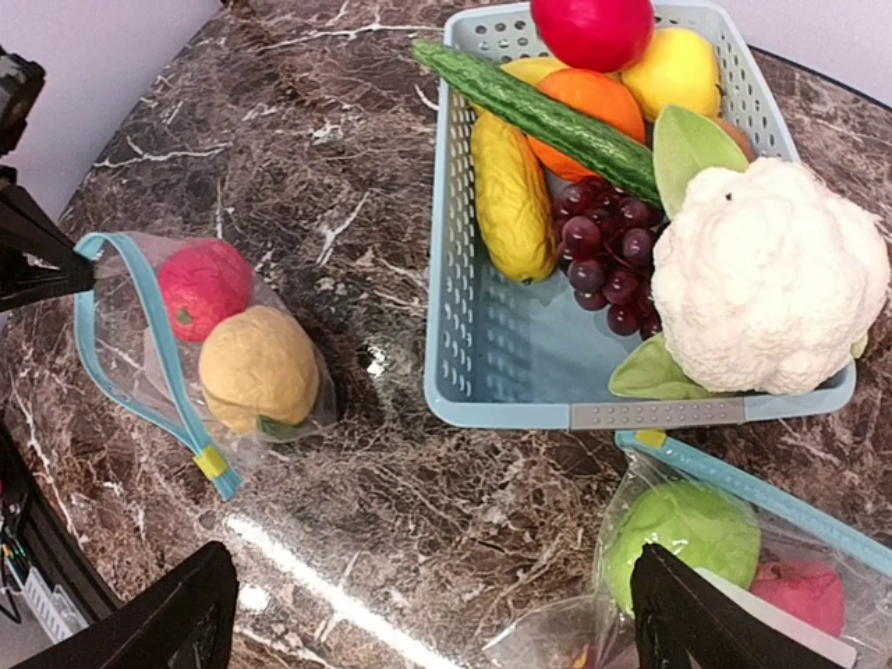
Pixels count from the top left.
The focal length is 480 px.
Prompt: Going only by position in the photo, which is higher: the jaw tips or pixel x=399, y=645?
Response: the jaw tips

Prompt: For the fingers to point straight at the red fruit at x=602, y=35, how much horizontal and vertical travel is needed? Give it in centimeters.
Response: right by 9.9; up by 14.7

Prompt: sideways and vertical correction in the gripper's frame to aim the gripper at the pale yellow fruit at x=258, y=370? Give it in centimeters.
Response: left by 9.4; down by 3.5

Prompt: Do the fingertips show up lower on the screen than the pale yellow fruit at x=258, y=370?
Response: yes

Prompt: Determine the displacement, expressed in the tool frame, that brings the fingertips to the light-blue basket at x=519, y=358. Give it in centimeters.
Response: right by 5.2; down by 5.1; forward by 19.5

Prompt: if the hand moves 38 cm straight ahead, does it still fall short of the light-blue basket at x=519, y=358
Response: no

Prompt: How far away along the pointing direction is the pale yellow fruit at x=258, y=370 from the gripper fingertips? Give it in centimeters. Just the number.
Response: 15.0

